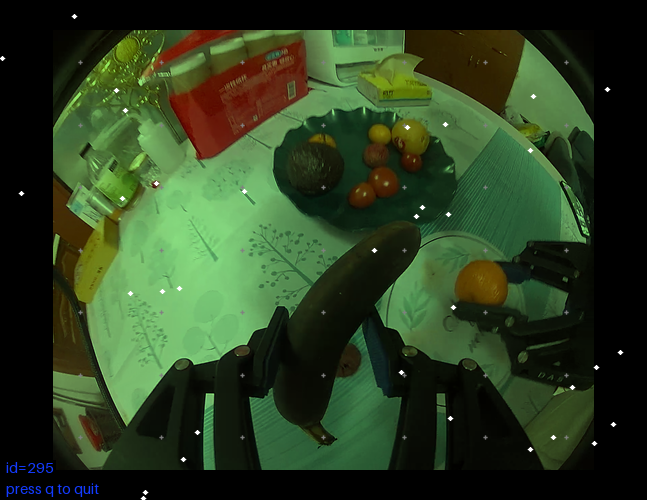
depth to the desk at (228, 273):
217 mm
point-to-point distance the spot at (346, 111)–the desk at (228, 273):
303 mm
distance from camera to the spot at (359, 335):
182 mm
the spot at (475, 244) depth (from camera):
201 mm
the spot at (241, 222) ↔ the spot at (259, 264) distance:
65 mm
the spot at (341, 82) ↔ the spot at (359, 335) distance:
506 mm
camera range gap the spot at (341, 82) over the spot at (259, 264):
131 mm
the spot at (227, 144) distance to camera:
300 mm
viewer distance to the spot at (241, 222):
240 mm
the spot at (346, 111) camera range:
277 mm
